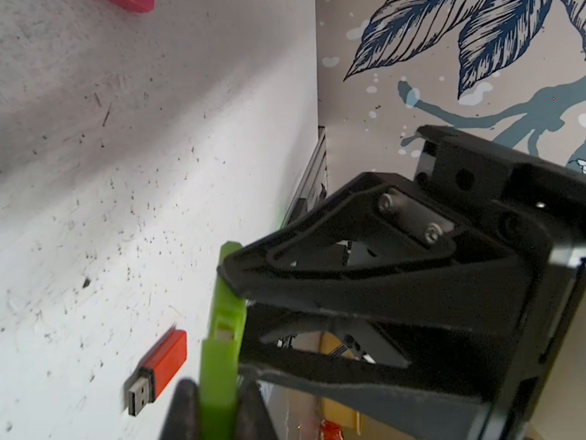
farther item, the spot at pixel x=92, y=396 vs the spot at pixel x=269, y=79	spot at pixel x=269, y=79
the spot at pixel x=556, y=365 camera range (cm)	15.8
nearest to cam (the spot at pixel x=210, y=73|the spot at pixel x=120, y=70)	spot at pixel x=120, y=70
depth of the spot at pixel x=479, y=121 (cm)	68.0
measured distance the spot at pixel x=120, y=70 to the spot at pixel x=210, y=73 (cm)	10.1
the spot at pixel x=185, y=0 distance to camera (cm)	22.3
